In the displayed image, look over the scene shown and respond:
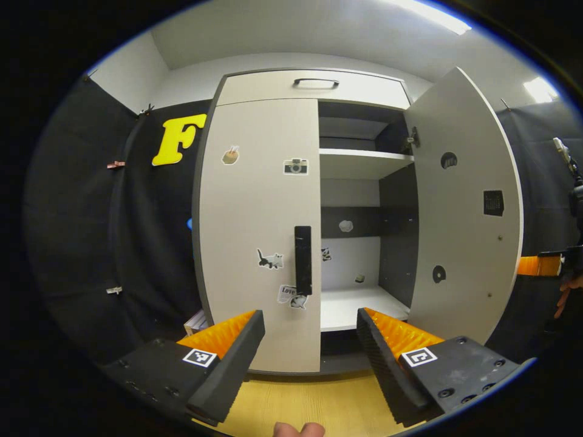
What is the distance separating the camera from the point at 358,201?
0.682 meters

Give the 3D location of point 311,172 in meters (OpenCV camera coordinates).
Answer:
(0.038, -0.104, 0.381)

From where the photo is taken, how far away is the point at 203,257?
0.383m

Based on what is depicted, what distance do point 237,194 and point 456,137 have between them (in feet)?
1.409

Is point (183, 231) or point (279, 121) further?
point (183, 231)

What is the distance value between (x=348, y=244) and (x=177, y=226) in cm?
71.3

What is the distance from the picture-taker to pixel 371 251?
2.251 ft

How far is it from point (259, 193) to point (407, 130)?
40.4cm

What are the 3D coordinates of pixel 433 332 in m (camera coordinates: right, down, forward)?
(0.283, 0.271, 0.254)

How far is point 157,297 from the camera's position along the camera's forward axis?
2.397 ft

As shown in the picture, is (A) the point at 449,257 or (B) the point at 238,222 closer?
(A) the point at 449,257

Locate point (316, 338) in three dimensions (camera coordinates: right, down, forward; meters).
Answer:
(0.050, 0.325, 0.382)

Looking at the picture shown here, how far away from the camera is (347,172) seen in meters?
0.571

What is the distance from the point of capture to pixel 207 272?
383 millimetres

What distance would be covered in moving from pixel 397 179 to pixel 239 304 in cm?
56.1

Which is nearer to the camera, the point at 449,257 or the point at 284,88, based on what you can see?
the point at 449,257

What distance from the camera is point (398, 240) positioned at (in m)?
0.515

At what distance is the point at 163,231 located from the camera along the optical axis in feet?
2.428

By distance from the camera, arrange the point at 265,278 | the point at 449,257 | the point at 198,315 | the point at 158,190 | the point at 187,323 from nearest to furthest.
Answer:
1. the point at 449,257
2. the point at 265,278
3. the point at 187,323
4. the point at 198,315
5. the point at 158,190

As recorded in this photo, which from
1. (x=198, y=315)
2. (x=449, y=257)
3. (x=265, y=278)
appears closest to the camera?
(x=449, y=257)

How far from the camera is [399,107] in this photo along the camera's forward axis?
0.371 m

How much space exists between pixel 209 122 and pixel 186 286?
753mm

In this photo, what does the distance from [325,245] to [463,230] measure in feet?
1.652
